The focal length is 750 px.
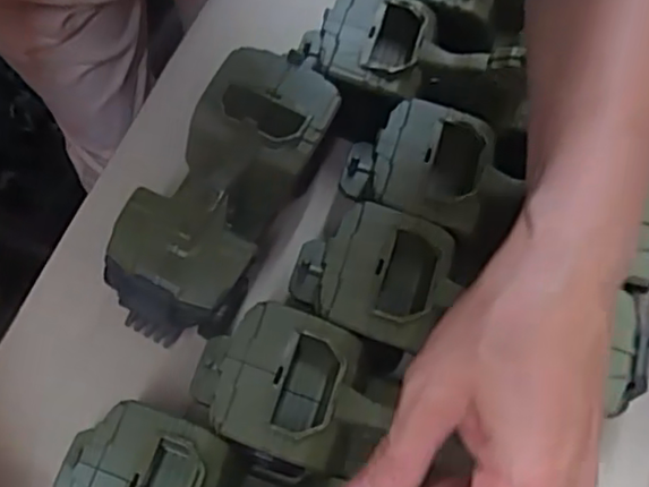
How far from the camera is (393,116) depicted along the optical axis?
47.2 cm

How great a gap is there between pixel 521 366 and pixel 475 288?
34 millimetres

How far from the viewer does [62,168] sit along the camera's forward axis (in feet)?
3.350

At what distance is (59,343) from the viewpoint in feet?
1.464

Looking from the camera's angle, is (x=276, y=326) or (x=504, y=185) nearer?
(x=276, y=326)

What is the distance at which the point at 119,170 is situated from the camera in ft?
1.640

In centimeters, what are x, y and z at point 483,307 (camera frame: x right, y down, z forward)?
(5.3, 2.2, 26.8)

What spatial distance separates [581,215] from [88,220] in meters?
0.322

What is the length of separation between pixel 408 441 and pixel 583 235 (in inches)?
3.66

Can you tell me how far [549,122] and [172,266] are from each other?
0.689 feet

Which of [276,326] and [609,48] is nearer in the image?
[609,48]

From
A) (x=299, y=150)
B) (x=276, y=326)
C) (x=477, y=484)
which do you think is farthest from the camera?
(x=299, y=150)

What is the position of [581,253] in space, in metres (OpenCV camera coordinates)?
(0.084, 0.003, 0.268)

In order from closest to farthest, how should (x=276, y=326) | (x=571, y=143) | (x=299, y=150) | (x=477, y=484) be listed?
(x=477, y=484) → (x=571, y=143) → (x=276, y=326) → (x=299, y=150)

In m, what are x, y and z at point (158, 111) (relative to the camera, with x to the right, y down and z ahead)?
(-0.120, -0.094, 0.524)

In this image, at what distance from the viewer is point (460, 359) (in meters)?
0.265

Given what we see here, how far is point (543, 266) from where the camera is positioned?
26.5 centimetres

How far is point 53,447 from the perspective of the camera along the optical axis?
0.424 m

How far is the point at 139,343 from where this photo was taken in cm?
45.0

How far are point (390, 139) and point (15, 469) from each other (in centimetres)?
29.8

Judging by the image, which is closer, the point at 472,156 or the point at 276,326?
the point at 276,326

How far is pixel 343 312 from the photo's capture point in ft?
1.366

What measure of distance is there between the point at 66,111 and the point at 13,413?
1.176ft
